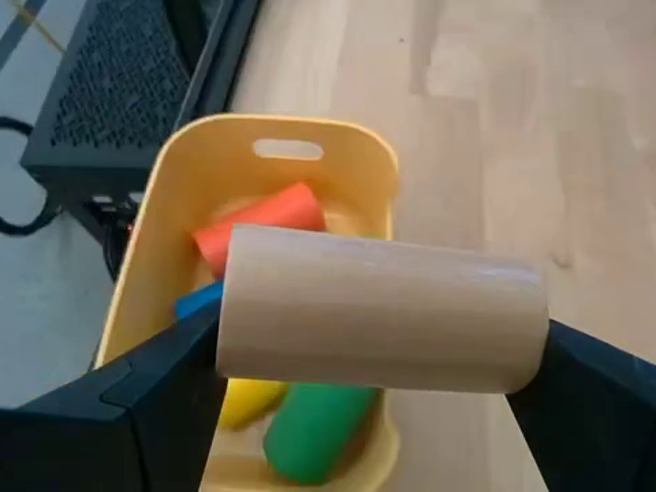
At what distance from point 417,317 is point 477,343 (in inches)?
0.50

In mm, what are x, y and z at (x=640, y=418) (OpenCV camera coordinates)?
(45, 25, 63)

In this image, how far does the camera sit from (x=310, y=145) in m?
0.214

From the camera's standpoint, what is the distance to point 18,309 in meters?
1.015

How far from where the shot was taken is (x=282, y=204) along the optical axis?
0.207 m

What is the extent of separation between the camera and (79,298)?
1.026 meters

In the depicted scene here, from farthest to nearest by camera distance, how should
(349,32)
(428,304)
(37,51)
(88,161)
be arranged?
1. (37,51)
2. (88,161)
3. (349,32)
4. (428,304)

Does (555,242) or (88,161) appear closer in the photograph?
(555,242)

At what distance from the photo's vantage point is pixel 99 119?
0.592 metres

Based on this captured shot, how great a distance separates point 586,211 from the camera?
0.801ft

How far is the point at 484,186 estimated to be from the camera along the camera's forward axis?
0.821 ft

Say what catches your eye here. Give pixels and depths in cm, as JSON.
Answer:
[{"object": "plain wooden cylinder", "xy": [379, 315], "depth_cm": 7.9}]

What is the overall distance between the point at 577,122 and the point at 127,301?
0.887 feet

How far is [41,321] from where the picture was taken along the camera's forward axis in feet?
3.290

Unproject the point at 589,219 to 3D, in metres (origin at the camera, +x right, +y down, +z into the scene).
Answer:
(0.143, -0.015, 0.242)

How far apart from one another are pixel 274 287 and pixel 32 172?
2.090 feet

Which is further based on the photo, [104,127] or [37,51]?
[37,51]

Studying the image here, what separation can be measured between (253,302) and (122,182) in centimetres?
58.5
